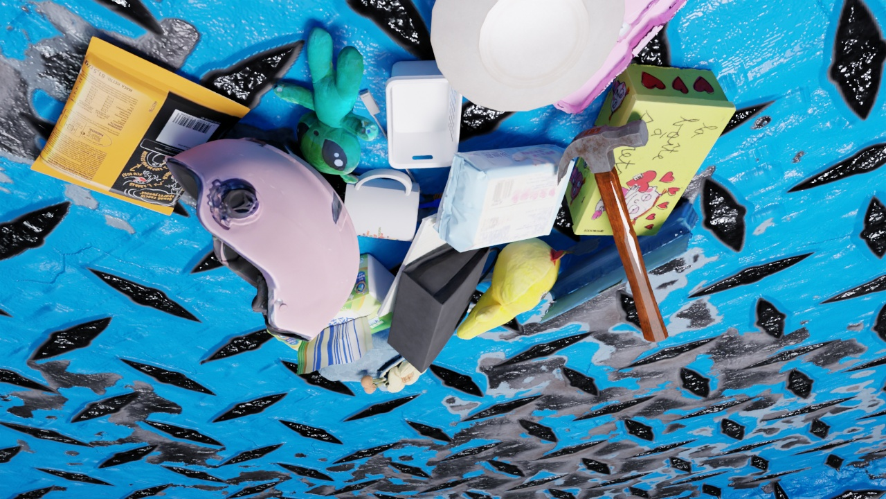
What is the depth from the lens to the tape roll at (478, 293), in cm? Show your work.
Edges: (491, 275), (467, 309)
Real size across the view ≈ 6.8 cm
Size in the image = √((491 - 467)² + (309 - 275)²) = 42 px
Focal length ≈ 640 px
Distance from the camera = focal length · real size / size in the image = 640 · 6.8 / 42 = 103.6 cm
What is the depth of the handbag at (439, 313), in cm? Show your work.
Edges: (474, 249), (422, 371)
Real size across the view ≈ 19.2 cm
Size in the image = √((474 - 422)² + (371 - 249)²) = 133 px
Distance from the camera = focal length · real size / size in the image = 640 · 19.2 / 133 = 92.4 cm
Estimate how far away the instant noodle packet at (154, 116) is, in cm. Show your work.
Edges: (91, 37), (249, 110)
Real size across the view ≈ 19.6 cm
Size in the image = √((249 - 91)² + (110 - 37)²) = 174 px
Distance from the camera = focal length · real size / size in the image = 640 · 19.6 / 174 = 72.1 cm
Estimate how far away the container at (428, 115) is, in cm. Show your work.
Edges: (423, 60), (423, 168)
Real size across the view ≈ 12.1 cm
Size in the image = 168 - 60 = 108 px
Distance from the camera = focal length · real size / size in the image = 640 · 12.1 / 108 = 71.7 cm
